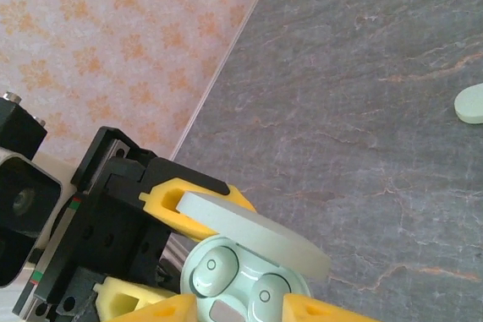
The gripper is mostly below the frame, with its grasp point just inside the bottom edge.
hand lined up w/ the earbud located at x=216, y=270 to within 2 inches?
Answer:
yes
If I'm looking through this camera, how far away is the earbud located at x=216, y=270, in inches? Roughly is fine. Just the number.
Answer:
5
